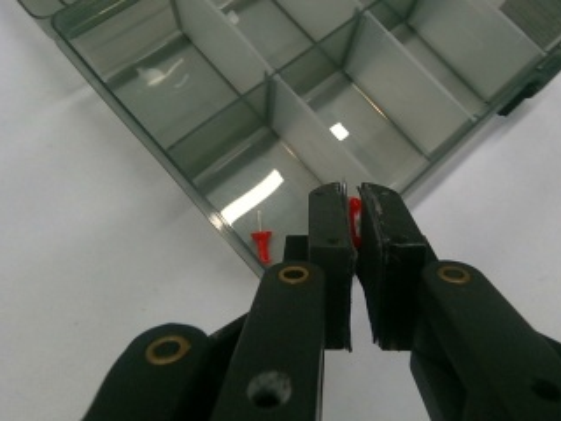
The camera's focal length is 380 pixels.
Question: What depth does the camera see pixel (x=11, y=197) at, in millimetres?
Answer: 166 millimetres or so.

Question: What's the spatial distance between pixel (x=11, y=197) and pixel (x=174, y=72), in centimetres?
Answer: They're about 8.7 centimetres apart.

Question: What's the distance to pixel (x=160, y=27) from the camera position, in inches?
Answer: It's roughly 7.2 inches from the lens.

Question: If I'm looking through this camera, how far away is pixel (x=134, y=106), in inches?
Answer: Close to 7.0 inches.

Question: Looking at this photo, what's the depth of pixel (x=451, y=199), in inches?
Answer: About 7.1 inches.

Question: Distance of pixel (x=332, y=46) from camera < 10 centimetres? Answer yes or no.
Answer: no

